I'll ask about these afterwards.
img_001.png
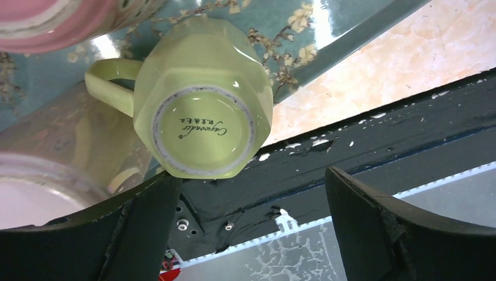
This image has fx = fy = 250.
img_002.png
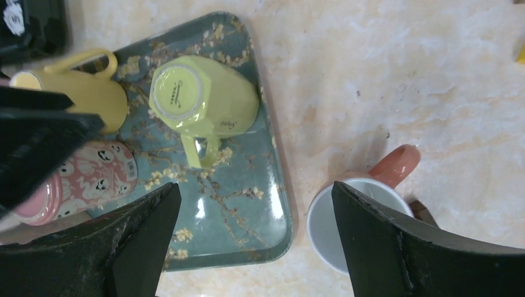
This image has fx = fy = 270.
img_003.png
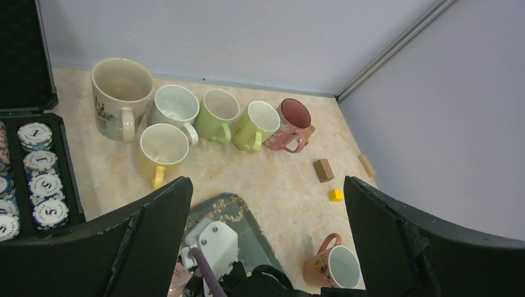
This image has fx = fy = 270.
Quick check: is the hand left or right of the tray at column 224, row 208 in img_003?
Right.

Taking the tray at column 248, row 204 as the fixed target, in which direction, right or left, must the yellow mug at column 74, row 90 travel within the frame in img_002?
Right.

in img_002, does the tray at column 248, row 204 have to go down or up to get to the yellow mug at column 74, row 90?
Up.

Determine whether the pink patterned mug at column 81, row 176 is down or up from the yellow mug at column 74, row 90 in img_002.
Down.

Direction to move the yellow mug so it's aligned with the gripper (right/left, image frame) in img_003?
Right.

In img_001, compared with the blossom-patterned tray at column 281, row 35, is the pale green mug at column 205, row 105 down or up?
Down.

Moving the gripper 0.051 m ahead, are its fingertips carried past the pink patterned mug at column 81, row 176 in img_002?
No.

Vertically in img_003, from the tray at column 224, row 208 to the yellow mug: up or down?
Up.

